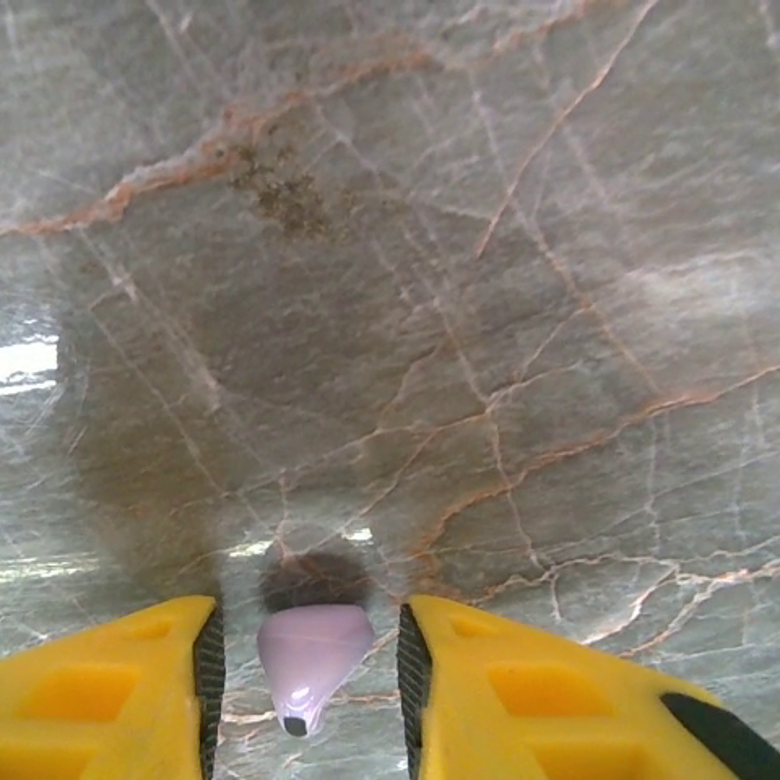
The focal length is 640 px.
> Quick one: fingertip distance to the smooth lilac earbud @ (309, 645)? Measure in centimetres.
0.5 cm
